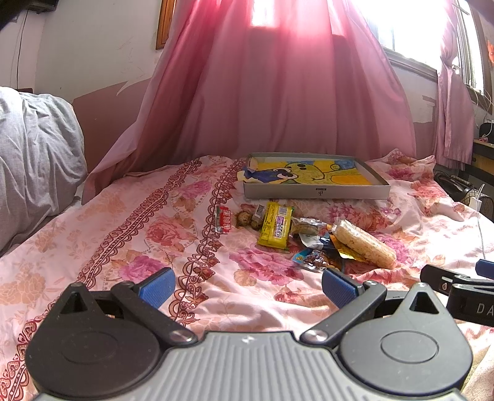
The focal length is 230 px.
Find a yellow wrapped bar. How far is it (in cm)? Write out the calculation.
Position in the image: (275, 226)
Endpoints: (263, 222), (289, 229)
Size in pixels = √((289 − 263)² + (229 − 222)²) = 27 px
Actual size ≈ 5.4 cm
Distance = focal length × actual size ÷ size in pixels = 230 × 5.4 ÷ 27 = 46.0 cm
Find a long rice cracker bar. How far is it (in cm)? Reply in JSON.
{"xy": [363, 241], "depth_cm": 36.0}
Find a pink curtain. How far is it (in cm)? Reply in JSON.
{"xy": [277, 92], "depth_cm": 77.3}
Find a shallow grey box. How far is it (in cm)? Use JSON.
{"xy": [314, 193], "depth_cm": 49.1}
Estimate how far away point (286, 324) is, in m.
0.24
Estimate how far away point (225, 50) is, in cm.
62.1
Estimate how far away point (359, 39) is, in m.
0.54
